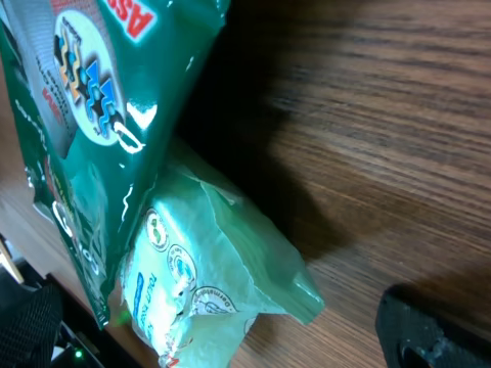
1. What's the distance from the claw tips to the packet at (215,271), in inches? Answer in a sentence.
The distance from the fingertips to the packet at (215,271) is 0.5 inches.
